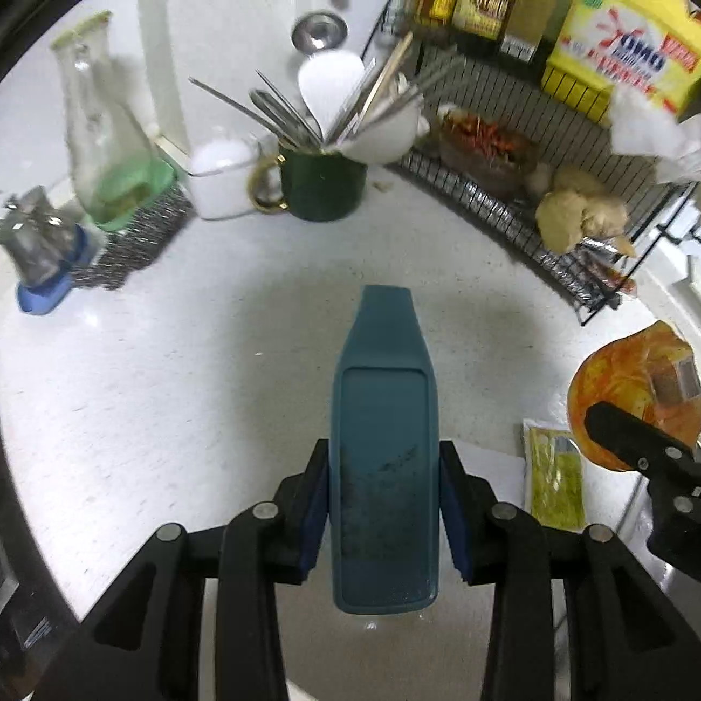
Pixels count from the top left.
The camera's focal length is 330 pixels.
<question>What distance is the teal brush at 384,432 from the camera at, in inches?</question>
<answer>Its depth is about 3.9 inches.</answer>
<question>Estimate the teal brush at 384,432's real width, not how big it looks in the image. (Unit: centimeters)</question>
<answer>Maybe 3.5 centimeters.</answer>
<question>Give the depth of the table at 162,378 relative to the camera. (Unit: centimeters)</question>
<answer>Somewhere near 21.4 centimeters.</answer>
